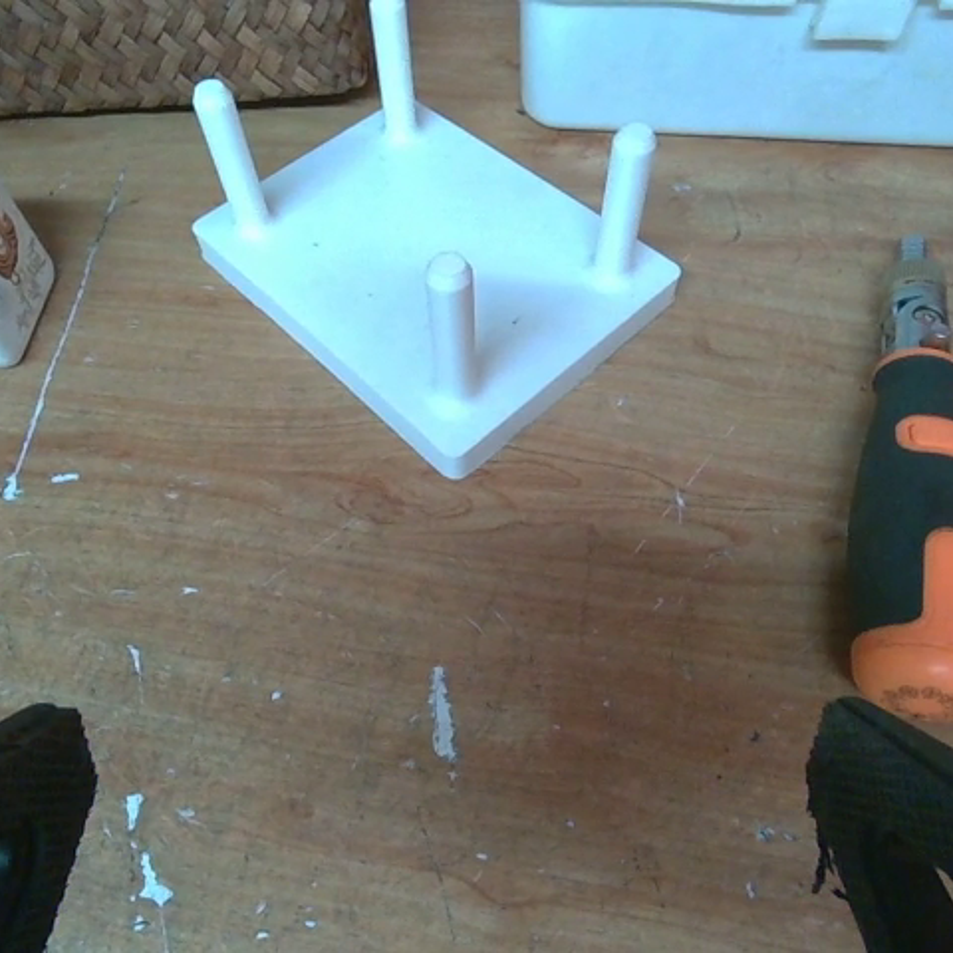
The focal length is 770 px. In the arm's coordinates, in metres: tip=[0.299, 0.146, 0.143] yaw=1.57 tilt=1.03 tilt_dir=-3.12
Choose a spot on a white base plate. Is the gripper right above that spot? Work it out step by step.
White base plate: pixel (366, 207)
Spot straight below the gripper: (470, 856)
Error right in the picture ≈ -0.039 m
Error up in the picture ≈ 0.236 m
Picture right, in the arm's axes = (cos(yaw), sin(yaw)) = (cos(1.57), sin(1.57)) = (0.001, 1.000)
Picture up, in the arm's axes = (-sin(yaw), cos(yaw)) = (-1.000, 0.001)
Move = error right * picture right + error up * picture up = -0.039 * (0.001, 1.000) + 0.236 * (-1.000, 0.001) = (-0.236, -0.039) m
New position = tip + move = (0.299, 0.146) + (-0.236, -0.039) = (0.063, 0.107) m
Length of the move = sqrt((-0.236)^2 + (-0.039)^2) = 0.239 m
Lined up (within 0.02 m)? 0.239 >= 0.02, so no
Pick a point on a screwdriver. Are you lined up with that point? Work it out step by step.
Screwdriver: pixel (922, 511)
Spot straight below the gripper: (470, 856)
Error right in the picture ≈ 0.127 m
Error up in the picture ≈ 0.082 m
Picture right, in the arm's axes = (cos(yaw), sin(yaw)) = (cos(1.57), sin(1.57)) = (0.001, 1.000)
Picture up, in the arm's axes = (-sin(yaw), cos(yaw)) = (-1.000, 0.001)
Move = error right * picture right + error up * picture up = 0.127 * (0.001, 1.000) + 0.082 * (-1.000, 0.001) = (-0.082, 0.127) m
New position = tip + move = (0.299, 0.146) + (-0.082, 0.127) = (0.217, 0.273) m
Length of the move = sqrt((-0.082)^2 + 0.127^2) = 0.151 m
Lined up (within 0.02 m)? 0.151 >= 0.02, so no
